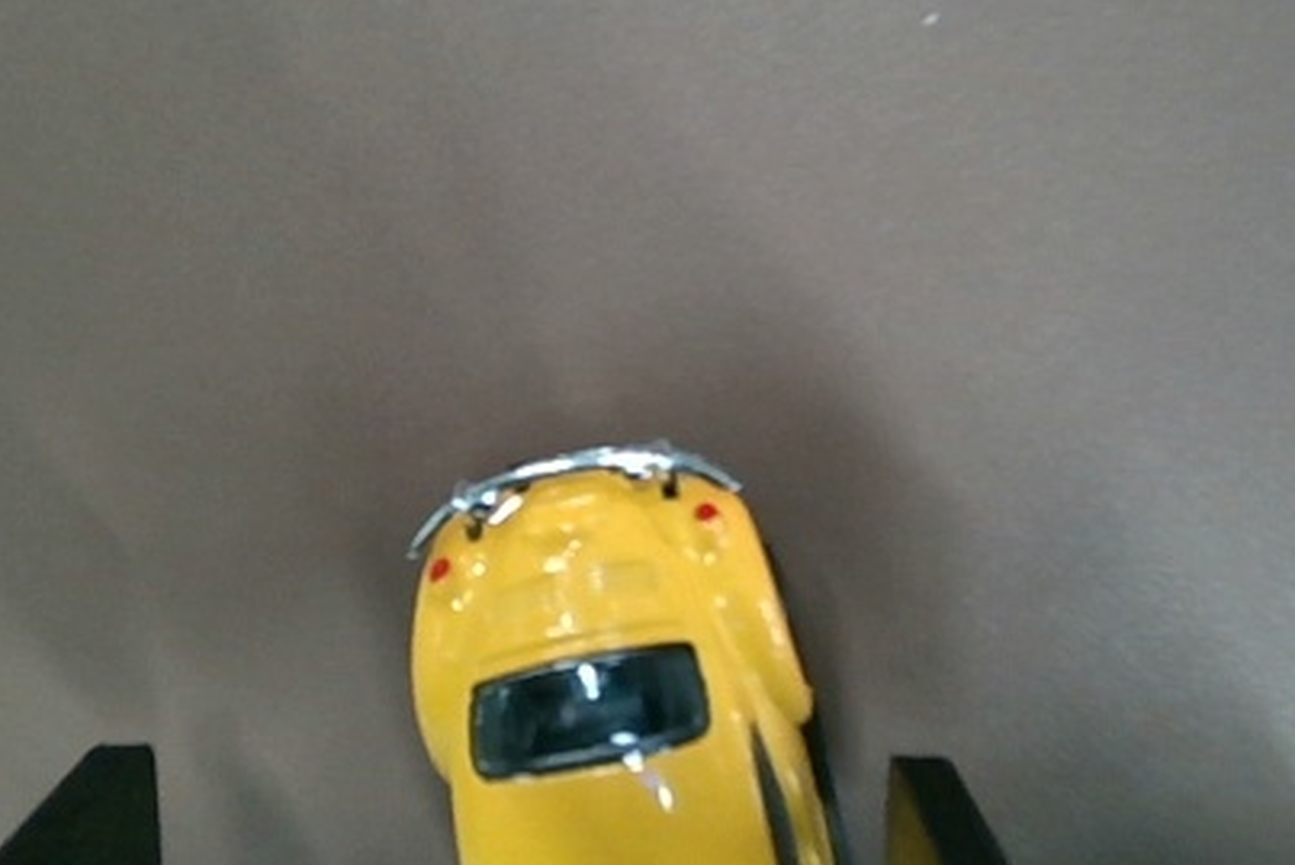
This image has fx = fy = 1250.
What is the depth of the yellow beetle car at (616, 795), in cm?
14.5
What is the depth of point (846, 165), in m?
0.16
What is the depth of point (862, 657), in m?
0.17
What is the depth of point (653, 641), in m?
0.14
